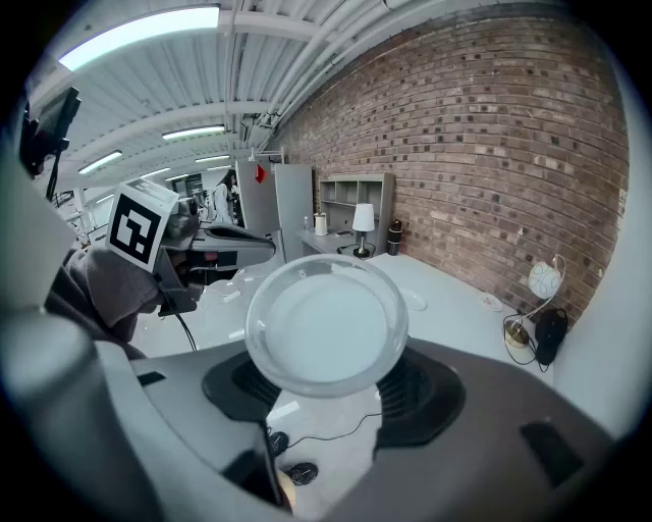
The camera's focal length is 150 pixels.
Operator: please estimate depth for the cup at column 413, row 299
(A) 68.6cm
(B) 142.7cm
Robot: (A)
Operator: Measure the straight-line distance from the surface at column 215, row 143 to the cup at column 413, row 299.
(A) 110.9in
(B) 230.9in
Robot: (B)
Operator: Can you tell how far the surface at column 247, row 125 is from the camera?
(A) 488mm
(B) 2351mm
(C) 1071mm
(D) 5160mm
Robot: (B)
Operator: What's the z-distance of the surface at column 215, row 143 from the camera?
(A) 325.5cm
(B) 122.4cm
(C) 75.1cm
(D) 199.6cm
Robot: (A)
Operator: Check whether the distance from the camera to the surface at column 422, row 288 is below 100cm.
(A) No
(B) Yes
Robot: (B)
